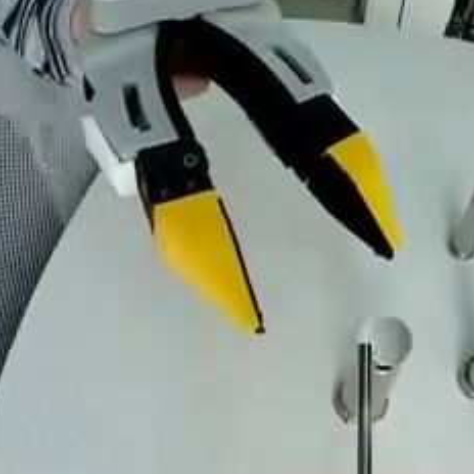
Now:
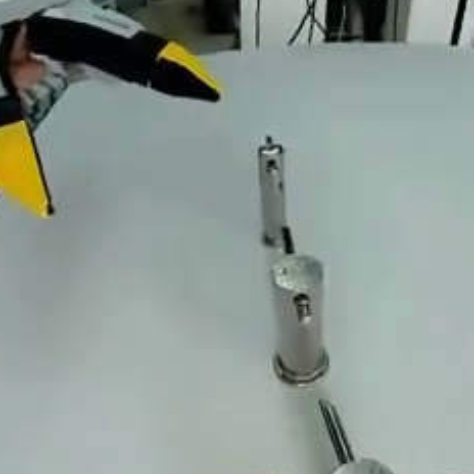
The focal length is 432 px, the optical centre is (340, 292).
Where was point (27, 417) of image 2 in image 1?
[173, 386]
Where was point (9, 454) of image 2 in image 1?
[145, 422]
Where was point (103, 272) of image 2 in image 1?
[270, 243]
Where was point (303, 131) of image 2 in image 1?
[472, 141]
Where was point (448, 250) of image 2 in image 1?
out of view
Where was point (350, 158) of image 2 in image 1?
out of view
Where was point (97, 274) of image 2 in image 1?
[263, 244]
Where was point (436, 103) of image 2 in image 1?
out of view
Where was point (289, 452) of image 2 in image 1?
[453, 470]
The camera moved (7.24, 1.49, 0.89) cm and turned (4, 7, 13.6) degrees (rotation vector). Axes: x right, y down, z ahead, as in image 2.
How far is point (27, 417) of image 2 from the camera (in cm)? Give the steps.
Match in image 1: (173, 386)
Lens distortion: too large to triangulate
Depth ≈ 17.5 cm
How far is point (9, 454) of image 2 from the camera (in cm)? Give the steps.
Match in image 1: (145, 422)
Lens distortion: too large to triangulate
Depth ≈ 16.0 cm
